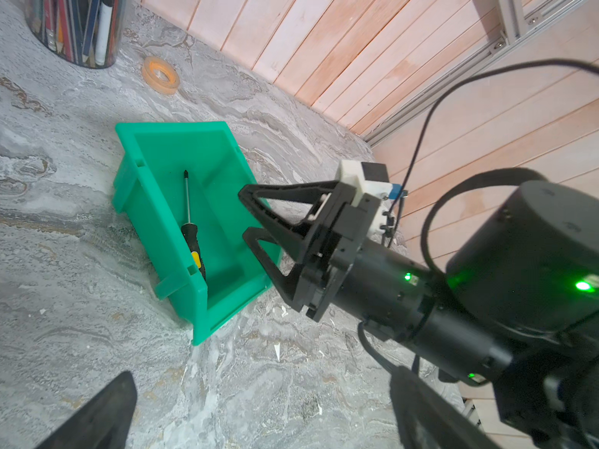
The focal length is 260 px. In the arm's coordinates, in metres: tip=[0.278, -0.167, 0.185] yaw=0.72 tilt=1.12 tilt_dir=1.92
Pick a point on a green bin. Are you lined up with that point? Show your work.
Green bin: pixel (141, 206)
Where the gripper would land if lowered vertically: (133, 390)
Offset right in the image ≈ -0.036 m, after correcting for the viewing angle (in raw pixels, the point is right of the landing spot)
Offset up in the image ≈ 0.135 m
Image right, in the arm's axes = (cos(yaw), sin(yaw)) = (cos(0.72), sin(0.72)) = (0.752, 0.659)
Image up, in the arm's axes = (-sin(yaw), cos(yaw)) = (-0.659, 0.752)
Move = offset right × image right + offset up × image up = -0.036 × (0.752, 0.659) + 0.135 × (-0.659, 0.752) = (-0.116, 0.078) m
Goal = tip + move = (0.278, -0.167) + (-0.116, 0.078) = (0.162, -0.089) m
Length of the move = √((-0.116)² + 0.078²) = 0.140 m
Lined up (within 0.02 m)? 0.140 ≥ 0.02, so no
